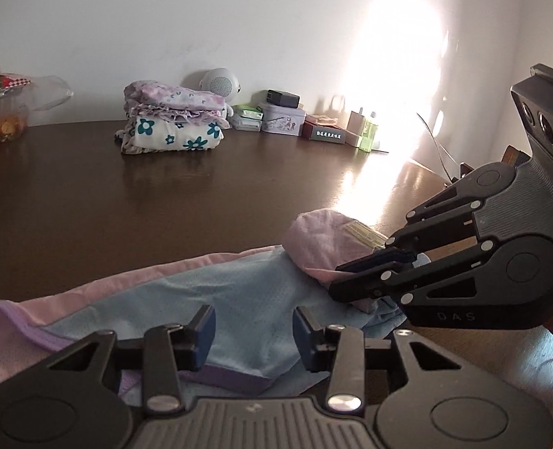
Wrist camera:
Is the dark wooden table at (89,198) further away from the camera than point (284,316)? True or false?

True

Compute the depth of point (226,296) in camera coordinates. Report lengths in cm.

19.5 centimetres

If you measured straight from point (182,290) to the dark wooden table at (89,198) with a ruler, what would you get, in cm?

18.5 centimetres

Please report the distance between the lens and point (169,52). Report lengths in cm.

57.3 centimetres

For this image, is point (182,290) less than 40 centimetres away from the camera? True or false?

True

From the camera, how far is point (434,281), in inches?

5.7 inches

